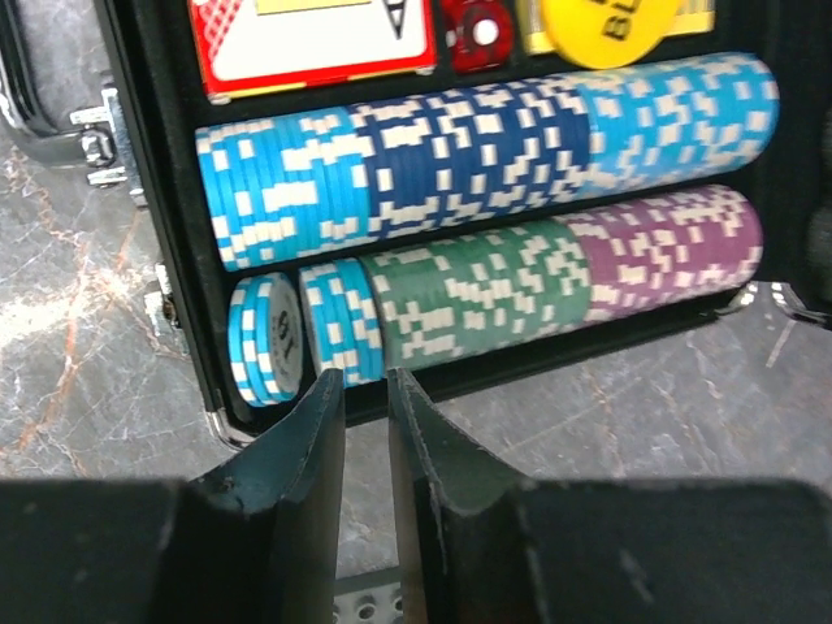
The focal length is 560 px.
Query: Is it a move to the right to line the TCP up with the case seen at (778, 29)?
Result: Yes.
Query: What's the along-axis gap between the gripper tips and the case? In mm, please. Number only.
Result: 98
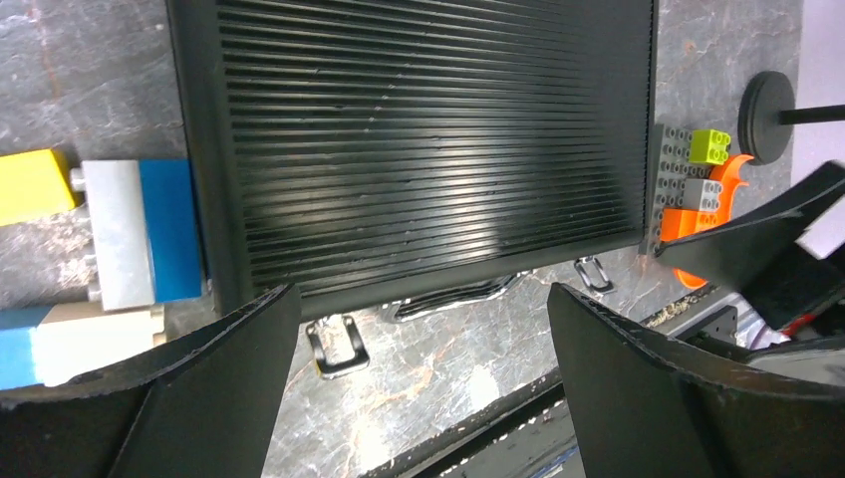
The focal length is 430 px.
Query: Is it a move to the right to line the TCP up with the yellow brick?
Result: No.
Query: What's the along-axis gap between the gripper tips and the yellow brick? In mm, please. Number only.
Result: 42
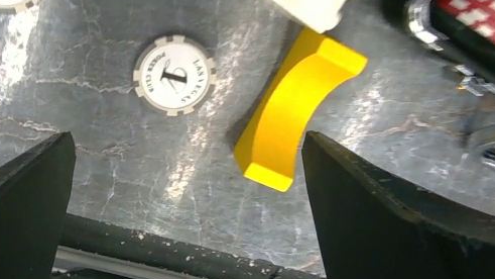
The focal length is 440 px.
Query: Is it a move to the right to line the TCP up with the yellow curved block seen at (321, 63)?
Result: Yes.
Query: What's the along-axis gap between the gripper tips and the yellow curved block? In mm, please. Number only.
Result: 55
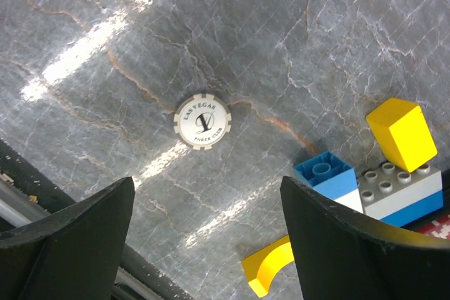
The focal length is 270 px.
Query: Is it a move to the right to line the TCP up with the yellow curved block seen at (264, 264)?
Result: Yes.
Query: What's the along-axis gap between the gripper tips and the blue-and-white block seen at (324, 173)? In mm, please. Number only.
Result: 28
